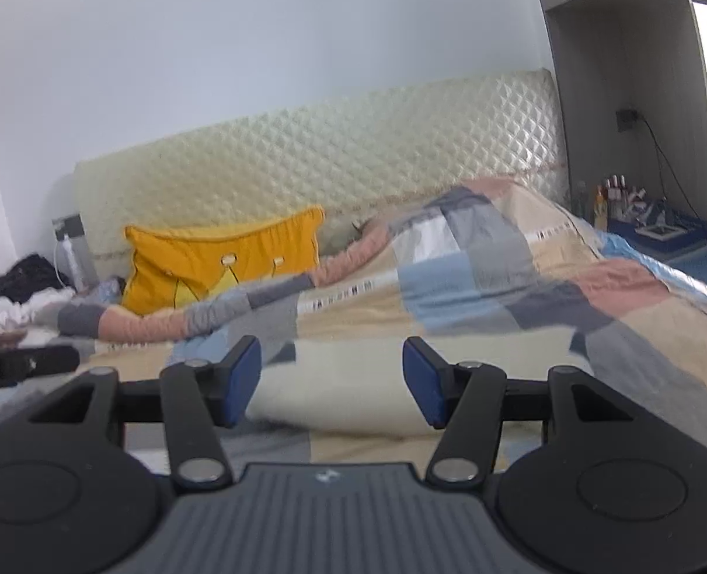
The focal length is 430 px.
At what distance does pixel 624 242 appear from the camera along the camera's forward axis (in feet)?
3.12

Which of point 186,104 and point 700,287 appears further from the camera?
point 186,104

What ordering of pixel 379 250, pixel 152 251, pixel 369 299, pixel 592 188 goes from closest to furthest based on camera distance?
pixel 369 299, pixel 379 250, pixel 152 251, pixel 592 188

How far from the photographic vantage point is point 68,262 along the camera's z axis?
1472 mm

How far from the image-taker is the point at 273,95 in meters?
1.41

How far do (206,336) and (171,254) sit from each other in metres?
0.42

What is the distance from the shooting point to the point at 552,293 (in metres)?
0.83

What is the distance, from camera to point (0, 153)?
54.21 inches

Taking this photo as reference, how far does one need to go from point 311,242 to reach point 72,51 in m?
1.29

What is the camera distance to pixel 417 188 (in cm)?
141.5

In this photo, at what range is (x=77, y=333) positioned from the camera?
3.178 ft

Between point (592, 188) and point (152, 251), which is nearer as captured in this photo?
point (152, 251)

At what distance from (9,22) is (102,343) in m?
1.56

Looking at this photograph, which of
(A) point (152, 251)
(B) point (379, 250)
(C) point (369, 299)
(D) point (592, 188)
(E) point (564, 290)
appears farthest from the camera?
(D) point (592, 188)

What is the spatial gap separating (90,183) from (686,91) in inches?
88.18

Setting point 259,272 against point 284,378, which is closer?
point 284,378

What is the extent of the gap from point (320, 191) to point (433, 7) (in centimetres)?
83.1

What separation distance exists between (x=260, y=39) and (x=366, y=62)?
397mm

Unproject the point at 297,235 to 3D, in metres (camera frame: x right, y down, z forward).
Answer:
(-0.168, -0.155, 1.284)

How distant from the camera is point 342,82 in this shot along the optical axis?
1.41m

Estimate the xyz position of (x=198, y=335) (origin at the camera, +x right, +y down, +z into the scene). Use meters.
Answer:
(-0.376, 0.124, 1.000)

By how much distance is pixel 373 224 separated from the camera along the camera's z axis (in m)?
1.35

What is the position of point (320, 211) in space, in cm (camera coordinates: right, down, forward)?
(-10.4, -23.6, 133.3)
